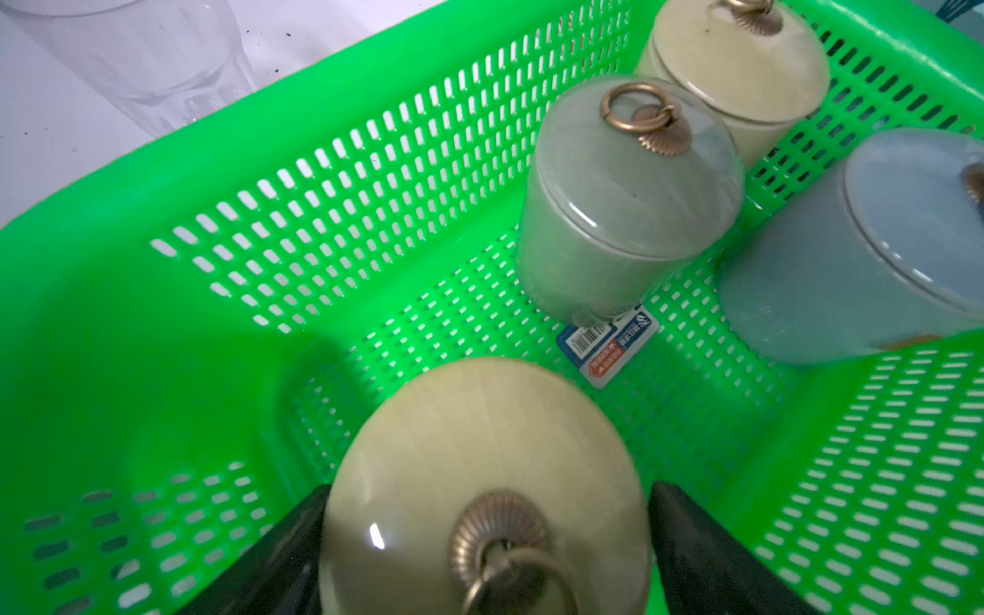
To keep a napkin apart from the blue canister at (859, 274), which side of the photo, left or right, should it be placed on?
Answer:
Left.
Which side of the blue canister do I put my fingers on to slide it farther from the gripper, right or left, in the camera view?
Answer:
Left.
